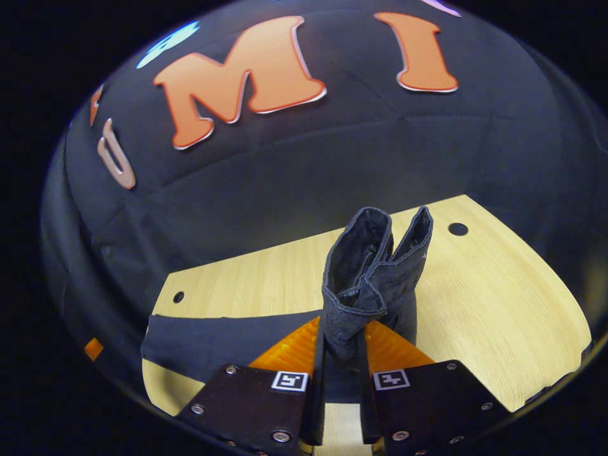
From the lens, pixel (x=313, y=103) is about 13 inches away.
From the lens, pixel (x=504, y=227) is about 14 inches away.
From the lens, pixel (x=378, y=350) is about 3 inches away.
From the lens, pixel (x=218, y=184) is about 18 inches away.
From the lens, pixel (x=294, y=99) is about 12 inches away.
